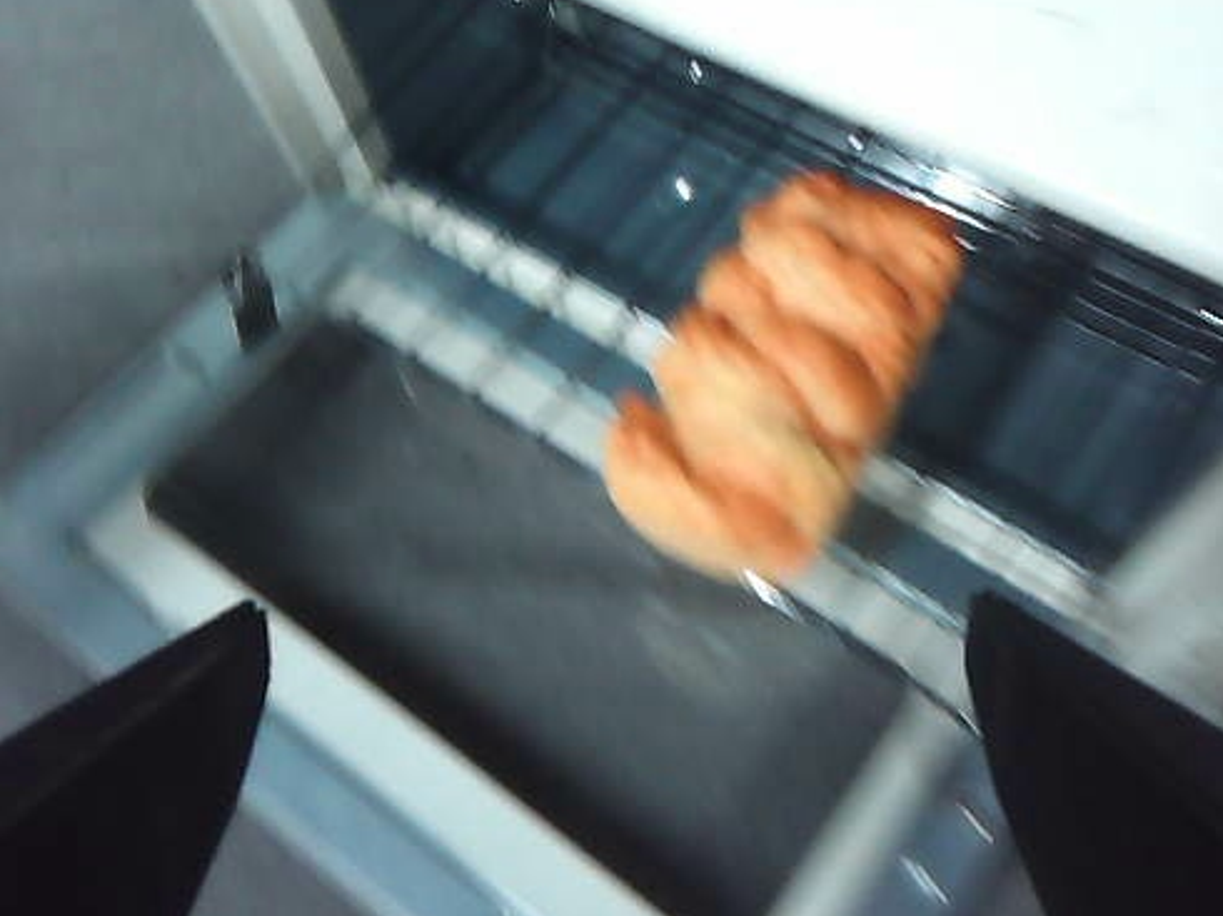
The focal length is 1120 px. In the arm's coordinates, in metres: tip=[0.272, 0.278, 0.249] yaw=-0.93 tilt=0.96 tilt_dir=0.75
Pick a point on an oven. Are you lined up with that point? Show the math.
Oven: at (560, 747)
Going straight down, the gripper lands at: (733, 914)
Error right in the picture: about -0.048 m
Error up in the picture: about 0.043 m
Picture right, in the arm's axes = (cos(yaw), sin(yaw)) = (cos(-0.93), sin(-0.93)) = (0.598, -0.802)
Picture up, in the arm's axes = (-sin(yaw), cos(yaw)) = (0.802, 0.598)
Move = error right * picture right + error up * picture up = -0.048 * (0.598, -0.802) + 0.043 * (0.802, 0.598) = (0.006, 0.064) m
New position = tip + move = (0.272, 0.278) + (0.006, 0.064) = (0.278, 0.342) m
Distance to move = sqrt(0.006^2 + 0.064^2) = 0.064 m
Lined up (within 0.02 m)? 0.064 >= 0.02, so no
